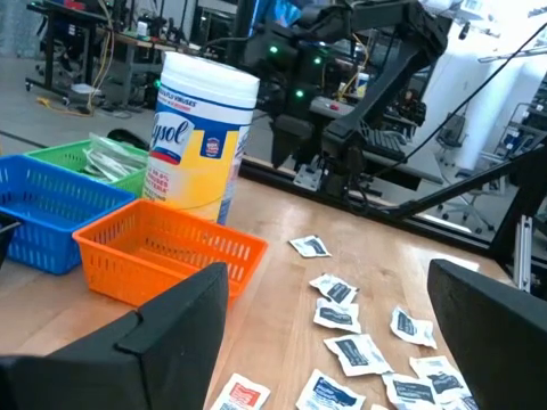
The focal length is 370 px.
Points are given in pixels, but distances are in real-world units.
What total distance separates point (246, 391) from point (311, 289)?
0.177 metres

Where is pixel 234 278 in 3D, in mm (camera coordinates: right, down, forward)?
(-42, 80, 402)

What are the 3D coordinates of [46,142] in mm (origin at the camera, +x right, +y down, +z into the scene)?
(-1698, -464, 2835)

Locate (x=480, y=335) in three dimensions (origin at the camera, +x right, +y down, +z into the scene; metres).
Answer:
(0.046, 0.029, 0.079)

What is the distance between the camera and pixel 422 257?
0.623m

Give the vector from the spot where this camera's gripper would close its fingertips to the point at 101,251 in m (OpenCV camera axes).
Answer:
(-0.156, 0.018, 0.200)

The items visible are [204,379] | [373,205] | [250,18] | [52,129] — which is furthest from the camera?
[52,129]

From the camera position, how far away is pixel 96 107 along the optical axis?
13.135ft

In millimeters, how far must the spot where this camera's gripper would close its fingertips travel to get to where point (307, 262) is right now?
396

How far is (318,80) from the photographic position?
1.995 ft

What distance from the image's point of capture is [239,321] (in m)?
0.353

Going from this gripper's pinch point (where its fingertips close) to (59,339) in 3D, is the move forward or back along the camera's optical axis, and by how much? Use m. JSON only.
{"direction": "forward", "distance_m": 0.171}

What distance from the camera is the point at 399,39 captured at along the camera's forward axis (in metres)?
0.705

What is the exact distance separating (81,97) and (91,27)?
26.75 inches

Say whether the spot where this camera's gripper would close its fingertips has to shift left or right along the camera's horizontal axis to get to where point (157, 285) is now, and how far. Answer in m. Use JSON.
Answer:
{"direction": "left", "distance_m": 0.111}

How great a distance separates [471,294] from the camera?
81 mm

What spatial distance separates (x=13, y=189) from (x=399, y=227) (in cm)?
63.6

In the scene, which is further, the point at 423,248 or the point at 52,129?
the point at 52,129

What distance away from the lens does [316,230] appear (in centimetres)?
61.0

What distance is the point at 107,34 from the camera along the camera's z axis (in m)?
3.775

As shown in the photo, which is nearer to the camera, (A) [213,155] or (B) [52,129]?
(A) [213,155]

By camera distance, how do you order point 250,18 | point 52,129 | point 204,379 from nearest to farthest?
point 204,379, point 250,18, point 52,129

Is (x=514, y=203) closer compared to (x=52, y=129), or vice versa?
(x=514, y=203)

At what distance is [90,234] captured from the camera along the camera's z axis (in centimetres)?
33.2

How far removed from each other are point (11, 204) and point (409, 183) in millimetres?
955

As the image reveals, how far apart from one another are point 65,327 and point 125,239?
0.117m

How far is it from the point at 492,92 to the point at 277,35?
11.769ft
